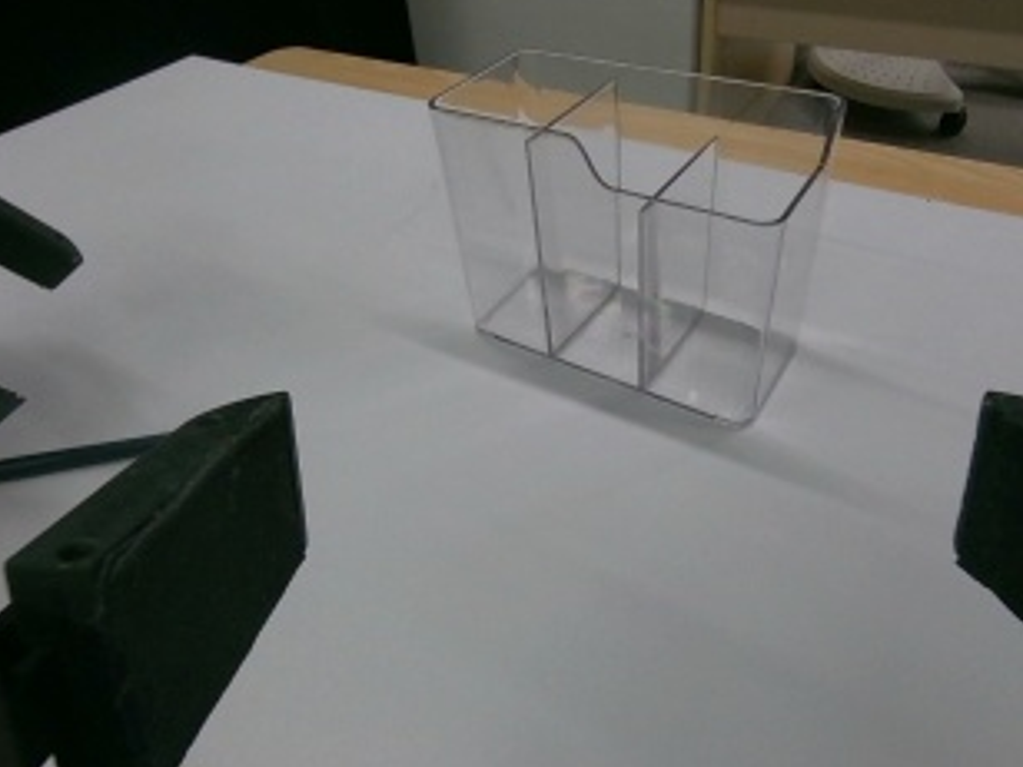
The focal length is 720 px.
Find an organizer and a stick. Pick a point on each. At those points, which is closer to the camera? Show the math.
Organizer: pixel (636, 227), depth ≈ 22.7 cm
Stick: pixel (11, 466), depth ≈ 26.8 cm
Comparison: 22.7 < 26.8
Closer to the camera: organizer
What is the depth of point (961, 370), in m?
0.275
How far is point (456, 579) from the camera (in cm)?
22.3
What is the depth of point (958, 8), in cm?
115.4
